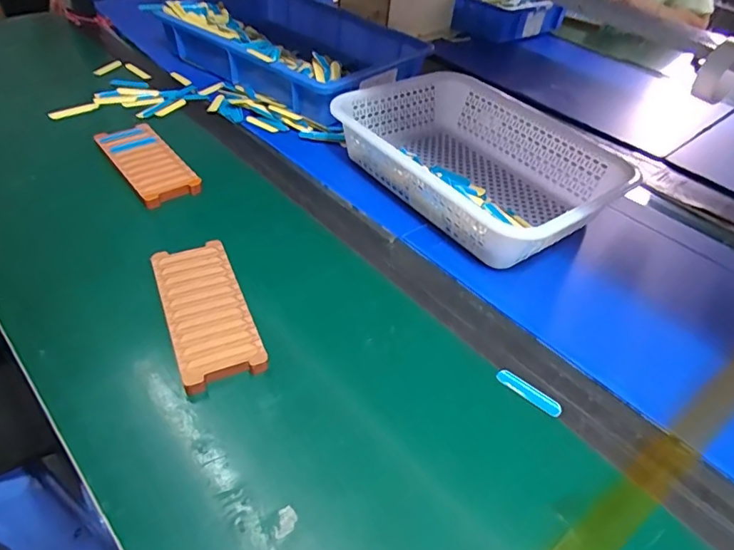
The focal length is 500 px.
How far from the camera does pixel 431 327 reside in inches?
19.97

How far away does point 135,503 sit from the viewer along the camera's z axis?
367mm

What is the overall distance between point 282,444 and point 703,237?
1.996 ft

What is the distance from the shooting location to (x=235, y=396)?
43.5 cm

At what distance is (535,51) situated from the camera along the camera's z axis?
1274 millimetres

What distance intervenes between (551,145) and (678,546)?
0.52 meters

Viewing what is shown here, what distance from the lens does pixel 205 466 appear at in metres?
0.39

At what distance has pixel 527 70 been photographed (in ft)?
4.43

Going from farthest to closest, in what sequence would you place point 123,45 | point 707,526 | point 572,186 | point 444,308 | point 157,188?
point 123,45 > point 572,186 > point 157,188 > point 444,308 > point 707,526

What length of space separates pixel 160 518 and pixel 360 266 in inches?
12.19

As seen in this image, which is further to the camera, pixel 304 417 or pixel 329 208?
pixel 329 208

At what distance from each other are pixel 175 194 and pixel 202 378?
28.2 centimetres

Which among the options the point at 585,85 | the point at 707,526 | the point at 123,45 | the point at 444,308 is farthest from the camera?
the point at 585,85

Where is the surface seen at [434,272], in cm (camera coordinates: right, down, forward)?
(7.8, -0.3, 57.1)

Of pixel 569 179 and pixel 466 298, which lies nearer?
pixel 466 298

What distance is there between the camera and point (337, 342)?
490 mm

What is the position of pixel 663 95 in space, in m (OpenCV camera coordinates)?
(0.942, -0.573, 1.589)

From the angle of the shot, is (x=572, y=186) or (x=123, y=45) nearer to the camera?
(x=572, y=186)

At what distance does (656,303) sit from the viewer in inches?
22.79

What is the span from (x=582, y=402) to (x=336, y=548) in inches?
10.08

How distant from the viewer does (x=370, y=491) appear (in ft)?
1.30

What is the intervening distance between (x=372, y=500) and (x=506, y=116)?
0.60 meters

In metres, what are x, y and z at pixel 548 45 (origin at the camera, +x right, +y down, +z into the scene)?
(0.466, -0.591, 1.285)
